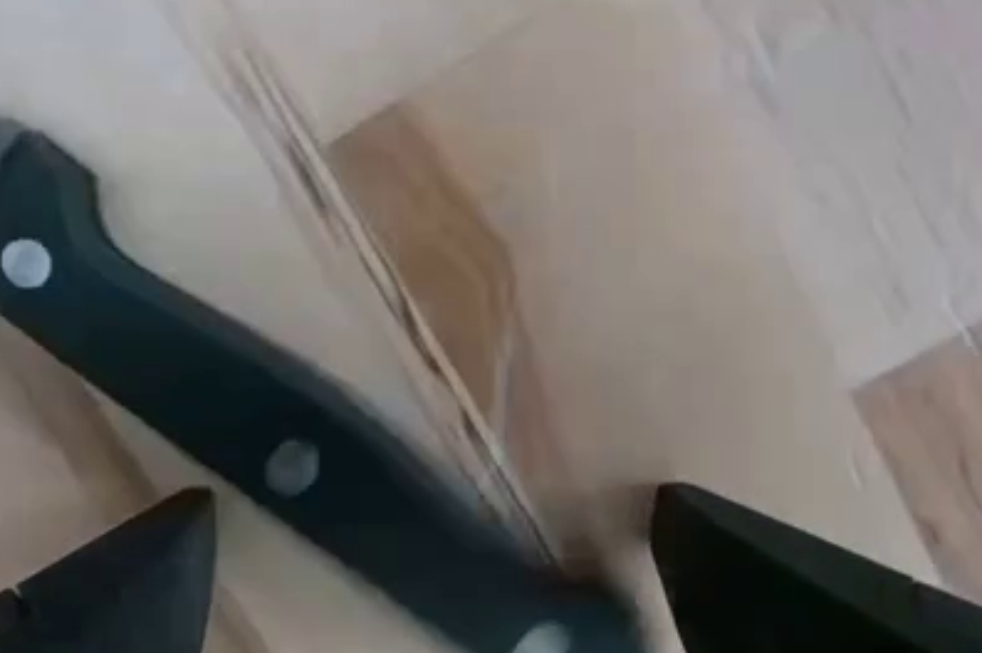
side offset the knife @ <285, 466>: 0.9 in to the left
